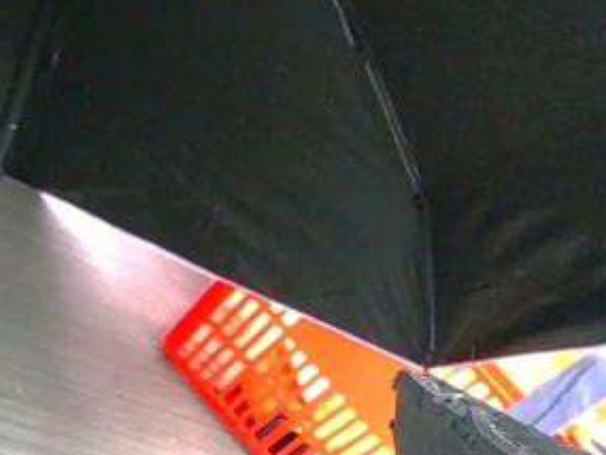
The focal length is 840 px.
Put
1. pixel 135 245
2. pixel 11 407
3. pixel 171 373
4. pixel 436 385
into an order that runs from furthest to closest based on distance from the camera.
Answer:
pixel 135 245
pixel 171 373
pixel 11 407
pixel 436 385

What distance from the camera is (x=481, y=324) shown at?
653mm

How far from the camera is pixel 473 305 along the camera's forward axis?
25.82 inches

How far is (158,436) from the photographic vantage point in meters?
0.659

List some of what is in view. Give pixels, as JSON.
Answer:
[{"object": "shaft", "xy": [9, 135]}]

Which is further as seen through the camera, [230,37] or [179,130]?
[179,130]

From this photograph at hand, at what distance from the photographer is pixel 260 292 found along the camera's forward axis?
712mm

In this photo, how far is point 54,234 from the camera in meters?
0.748

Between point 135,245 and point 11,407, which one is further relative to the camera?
point 135,245

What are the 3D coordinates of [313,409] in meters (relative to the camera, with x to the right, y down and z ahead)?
(0.008, 0.156, 0.716)

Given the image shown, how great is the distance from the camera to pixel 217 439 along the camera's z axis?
2.384 ft

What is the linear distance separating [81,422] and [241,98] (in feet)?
0.909

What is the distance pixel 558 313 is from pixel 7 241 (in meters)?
0.434

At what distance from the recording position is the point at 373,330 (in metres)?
0.684

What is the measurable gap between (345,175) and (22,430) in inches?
12.28

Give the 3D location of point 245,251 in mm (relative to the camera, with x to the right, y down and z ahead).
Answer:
(-51, 22, 724)

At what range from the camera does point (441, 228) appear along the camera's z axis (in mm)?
666

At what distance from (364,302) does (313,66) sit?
0.191 meters
